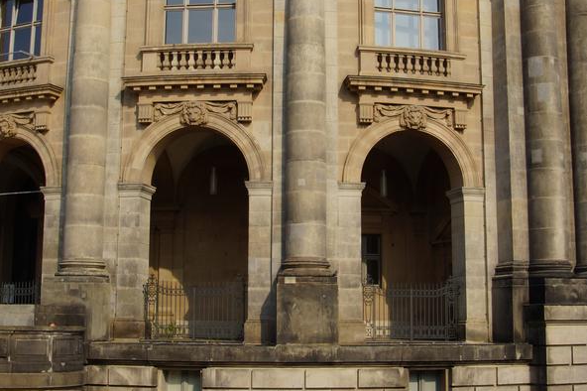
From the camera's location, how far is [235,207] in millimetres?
24761

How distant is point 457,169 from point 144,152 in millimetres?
7143

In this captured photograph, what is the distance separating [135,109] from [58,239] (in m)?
3.39

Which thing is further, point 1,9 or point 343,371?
point 1,9

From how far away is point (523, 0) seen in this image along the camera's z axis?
858 inches

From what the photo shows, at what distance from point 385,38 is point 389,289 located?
6.26 metres

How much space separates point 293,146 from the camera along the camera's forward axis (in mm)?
20132

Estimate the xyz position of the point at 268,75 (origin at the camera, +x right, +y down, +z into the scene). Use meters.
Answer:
(-0.56, -2.65, 20.92)

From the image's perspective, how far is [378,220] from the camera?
25.3m

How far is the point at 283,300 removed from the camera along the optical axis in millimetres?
19463

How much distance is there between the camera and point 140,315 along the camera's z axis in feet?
68.9

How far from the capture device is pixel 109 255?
21.1m

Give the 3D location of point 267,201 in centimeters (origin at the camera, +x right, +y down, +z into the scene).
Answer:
(-57, 13, 2068)

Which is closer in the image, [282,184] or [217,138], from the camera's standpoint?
[282,184]

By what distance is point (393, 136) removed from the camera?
78.8 ft

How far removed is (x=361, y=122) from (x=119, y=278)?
20.8 ft

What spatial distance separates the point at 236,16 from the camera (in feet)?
70.3

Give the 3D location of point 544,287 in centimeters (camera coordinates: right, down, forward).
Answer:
(540, 196, 2046)

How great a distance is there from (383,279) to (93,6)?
1003cm

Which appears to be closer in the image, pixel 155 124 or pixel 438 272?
pixel 155 124

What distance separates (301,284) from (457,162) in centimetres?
495
